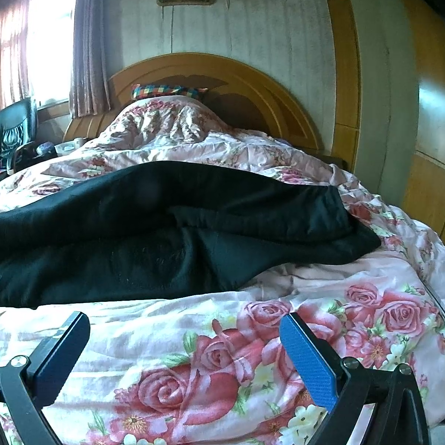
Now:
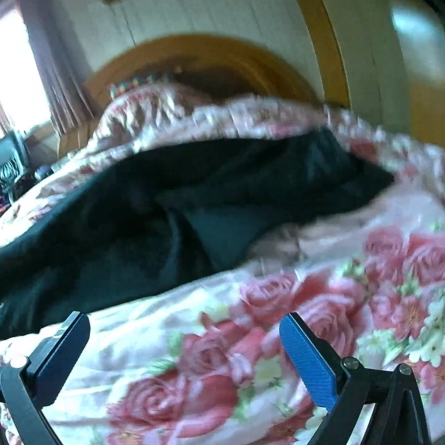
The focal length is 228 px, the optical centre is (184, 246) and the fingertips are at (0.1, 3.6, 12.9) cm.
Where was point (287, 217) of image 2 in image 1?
[288, 257]
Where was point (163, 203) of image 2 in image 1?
[179, 217]
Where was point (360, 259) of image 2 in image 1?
[342, 302]
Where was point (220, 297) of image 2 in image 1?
[229, 310]
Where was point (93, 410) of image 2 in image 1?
[99, 394]
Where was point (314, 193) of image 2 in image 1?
[313, 242]
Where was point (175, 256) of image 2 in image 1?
[186, 269]
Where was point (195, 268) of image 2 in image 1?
[204, 283]
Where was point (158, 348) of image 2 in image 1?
[173, 343]
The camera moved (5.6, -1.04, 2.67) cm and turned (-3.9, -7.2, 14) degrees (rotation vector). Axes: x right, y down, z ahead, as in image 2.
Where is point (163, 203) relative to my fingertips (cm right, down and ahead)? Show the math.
Match in image 1: (179, 217)
Lens distortion: small
With the camera's turn undone = (179, 217) rotated by (3.9, 7.2, -14) degrees = (199, 200)
Shift in x = 199 − 163 = 36 px
Pixels from centre = 199 − 184 = 15 px
Depth = (focal length × move right − pixels from centre × move ahead) / shift = (228 × 5.6 − 15 × 2.67) / 36 = (1276.8 − 40.05) / 36 = 1236.75 / 36 = 34.4 cm
Right of the camera ≈ -3.2 cm
Down from the camera ≈ -6.7 cm
From the fingertips = (right, down, depth) − fingertips = (-3.2, -6.7, 34.4) − (0.1, 3.6, 12.9) = (-3.3, -10.3, 21.5) cm
Between the fingers? no
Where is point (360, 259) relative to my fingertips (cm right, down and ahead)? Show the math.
Match in image 1: (342, 302)
Lens distortion: too large to triangulate
Depth by eye ≈ 16.7 cm
Right of the camera ≈ 16.6 cm
Down from the camera ≈ 1.2 cm
From the fingertips = (right, down, depth) − fingertips = (16.6, 1.2, 16.7) − (0.1, 3.6, 12.9) = (16.5, -2.4, 3.8) cm
Between the fingers? no
